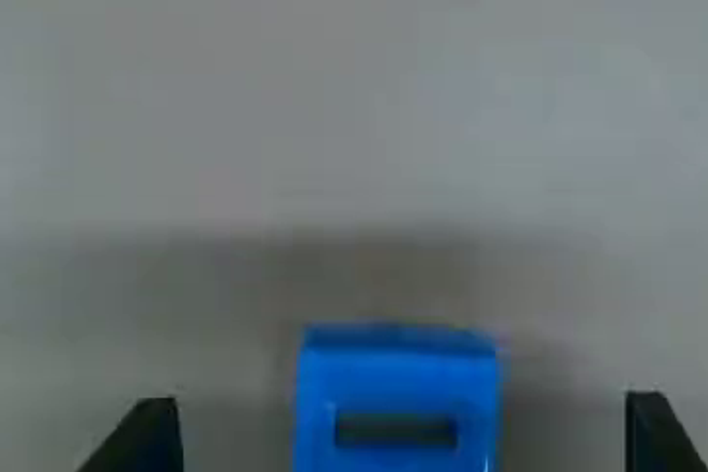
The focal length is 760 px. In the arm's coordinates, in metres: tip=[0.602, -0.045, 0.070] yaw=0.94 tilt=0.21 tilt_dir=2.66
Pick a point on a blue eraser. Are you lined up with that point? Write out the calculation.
Blue eraser: pixel (398, 404)
Going straight down, the gripper lands at: (419, 372)
Offset right in the picture ≈ -0.005 m
Offset up in the picture ≈ -0.008 m
Picture right, in the arm's axes = (cos(yaw), sin(yaw)) = (cos(0.94), sin(0.94)) = (0.590, 0.808)
Picture up, in the arm's axes = (-sin(yaw), cos(yaw)) = (-0.808, 0.590)
Move = offset right × picture right + offset up × picture up = -0.005 × (0.590, 0.808) + (-0.008) × (-0.808, 0.590) = (0.004, -0.009) m
Goal = tip + move = (0.602, -0.045) + (0.004, -0.009) = (0.606, -0.054) m
Length of the move = √(0.004² + (-0.009)²) = 0.010 m
Lined up (within 0.02 m)? 0.010 < 0.02, so yes
